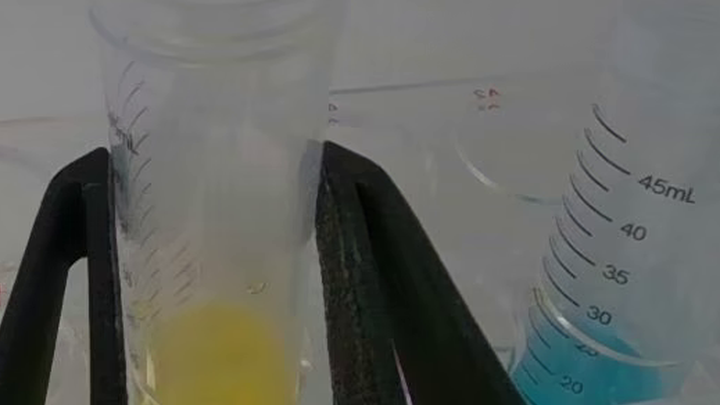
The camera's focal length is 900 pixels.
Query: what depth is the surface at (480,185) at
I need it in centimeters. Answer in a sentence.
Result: From where the picture was taken, the surface at (480,185) is about 29.1 centimeters away.
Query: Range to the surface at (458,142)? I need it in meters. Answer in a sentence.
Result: The surface at (458,142) lies at roughly 0.302 meters from the camera.
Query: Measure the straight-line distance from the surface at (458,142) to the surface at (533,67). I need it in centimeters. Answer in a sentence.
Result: The vector from the surface at (458,142) to the surface at (533,67) has a length of 5.2 centimeters.
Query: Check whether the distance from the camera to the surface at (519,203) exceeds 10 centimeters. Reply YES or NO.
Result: YES
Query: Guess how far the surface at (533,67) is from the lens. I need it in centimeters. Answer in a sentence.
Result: The distance between the lens and the surface at (533,67) is 33.5 centimeters.
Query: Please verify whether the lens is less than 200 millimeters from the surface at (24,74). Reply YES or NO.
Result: NO
